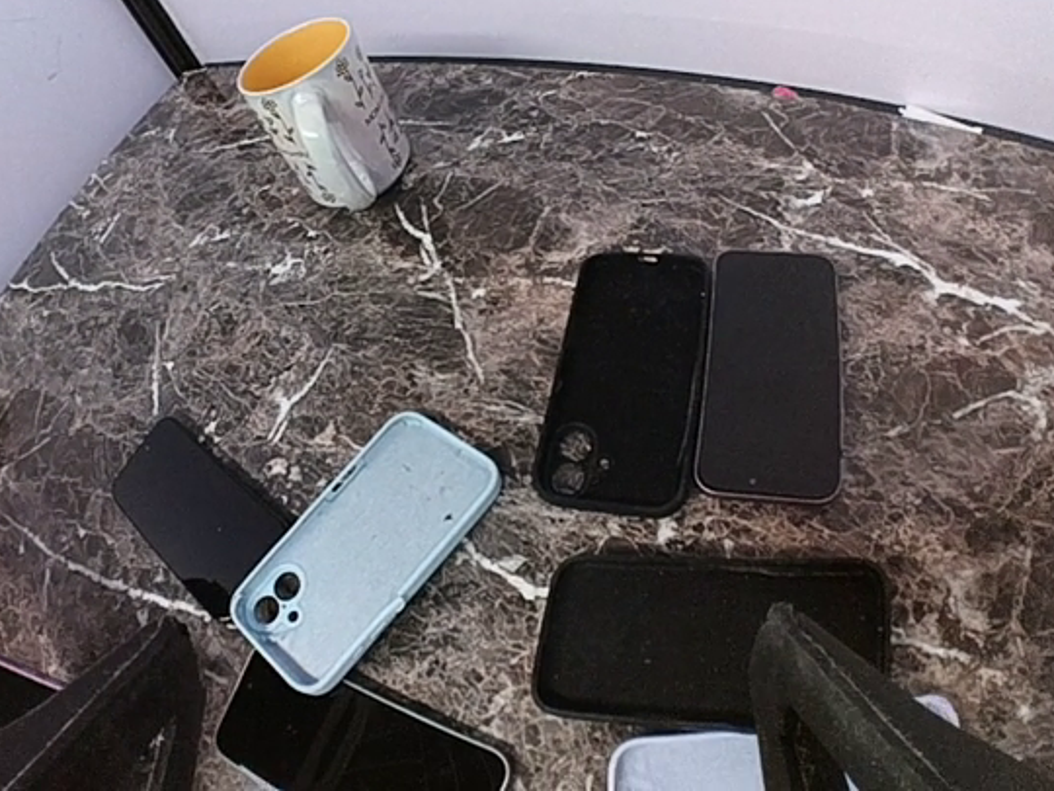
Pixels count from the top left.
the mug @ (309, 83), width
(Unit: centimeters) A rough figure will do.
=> Approx. 8 cm.
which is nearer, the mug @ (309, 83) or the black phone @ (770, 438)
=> The black phone.
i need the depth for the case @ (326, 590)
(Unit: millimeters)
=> Approx. 313 mm.
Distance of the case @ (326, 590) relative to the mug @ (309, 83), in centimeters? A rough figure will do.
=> Approx. 30 cm.
